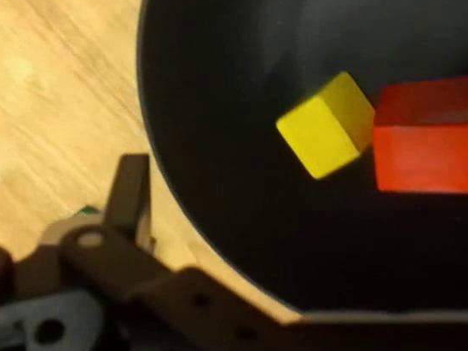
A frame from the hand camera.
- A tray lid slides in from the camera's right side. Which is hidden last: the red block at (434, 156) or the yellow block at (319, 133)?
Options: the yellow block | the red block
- the yellow block
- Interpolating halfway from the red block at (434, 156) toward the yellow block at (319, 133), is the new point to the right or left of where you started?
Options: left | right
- left
